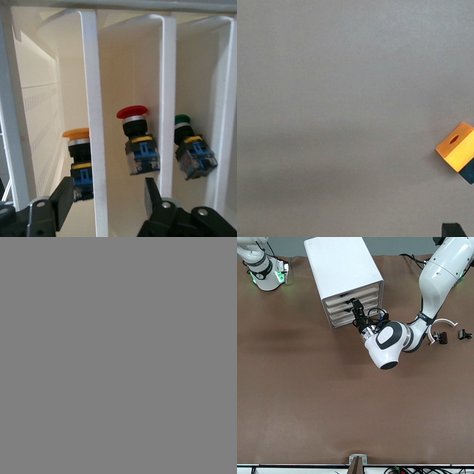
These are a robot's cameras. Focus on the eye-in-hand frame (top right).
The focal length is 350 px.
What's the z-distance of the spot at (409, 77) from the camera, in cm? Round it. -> I'd estimate 63 cm.
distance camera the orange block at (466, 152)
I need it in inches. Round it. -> 22 in from the camera.
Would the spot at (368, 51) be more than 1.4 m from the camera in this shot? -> no
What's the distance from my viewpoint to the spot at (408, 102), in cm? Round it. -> It's 63 cm away.
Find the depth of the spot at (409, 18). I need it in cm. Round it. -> 61 cm from the camera.
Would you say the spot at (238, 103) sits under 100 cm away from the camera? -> yes
